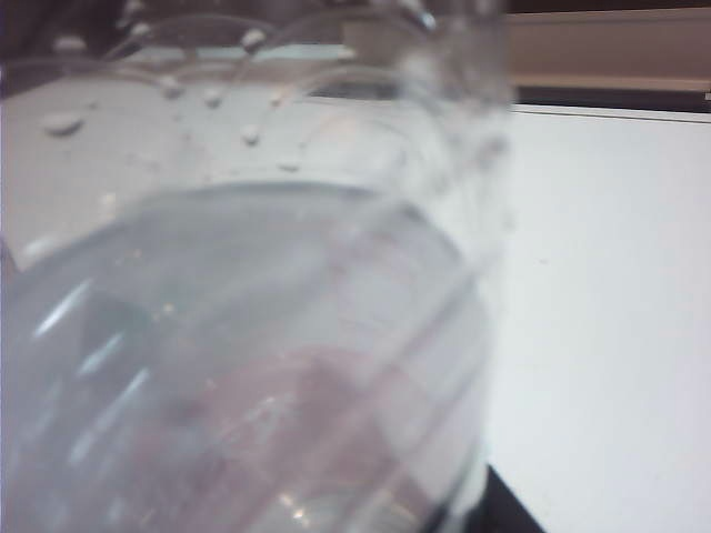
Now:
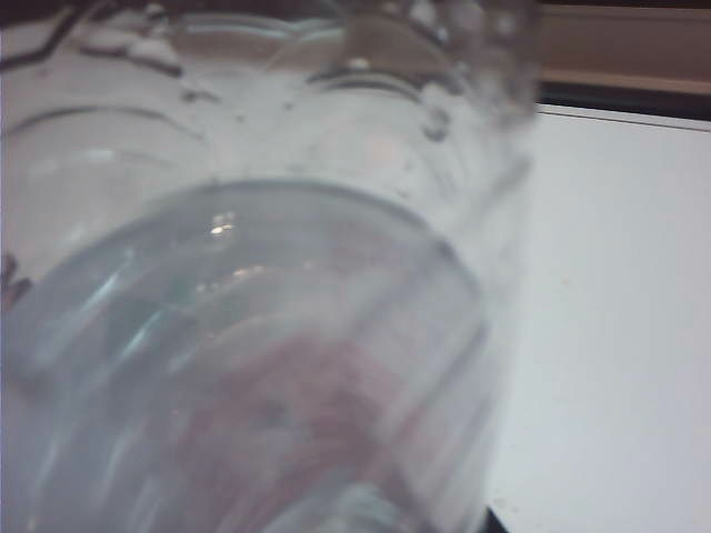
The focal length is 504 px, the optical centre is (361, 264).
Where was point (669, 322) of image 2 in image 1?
[650, 292]
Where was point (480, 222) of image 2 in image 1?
[468, 213]
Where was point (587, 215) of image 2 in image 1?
[573, 200]
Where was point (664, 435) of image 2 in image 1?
[640, 394]
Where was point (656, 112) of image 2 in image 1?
[648, 107]
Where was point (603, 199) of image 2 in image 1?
[590, 185]
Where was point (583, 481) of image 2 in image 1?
[553, 438]
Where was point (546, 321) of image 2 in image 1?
[525, 295]
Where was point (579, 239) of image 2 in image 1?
[563, 221]
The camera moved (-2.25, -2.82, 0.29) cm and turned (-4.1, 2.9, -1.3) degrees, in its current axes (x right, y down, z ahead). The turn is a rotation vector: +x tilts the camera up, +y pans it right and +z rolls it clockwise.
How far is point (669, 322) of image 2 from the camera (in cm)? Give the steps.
Match in image 1: (650, 292)
Lens distortion: small
Without the rotation = (650, 292) rotated by (4.1, -2.9, 1.3) degrees = (616, 262)
Shift in y = 262 - 322 = -60 px
Pixels from centre = 262 - 264 = -2 px
Depth = (focal length * move down - pixels from centre * move ahead) / shift = (504 * (-2.82) - (-2) * 0.29) / (-60) = (-1421.28 - (-0.58)) / (-60) = -1420.7 / (-60) = 23.7 cm
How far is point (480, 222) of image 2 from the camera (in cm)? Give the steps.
Match in image 1: (468, 213)
Lens distortion: small
Without the rotation = (468, 213) rotated by (4.1, -2.9, 1.3) degrees = (444, 179)
Shift in y = 179 - 222 = -43 px
Pixels from centre = 179 - 264 = -85 px
Depth = (focal length * move down - pixels from centre * move ahead) / shift = (504 * (-2.82) - (-85) * 0.29) / (-43) = (-1421.28 - (-24.65)) / (-43) = -1396.63 / (-43) = 32.5 cm
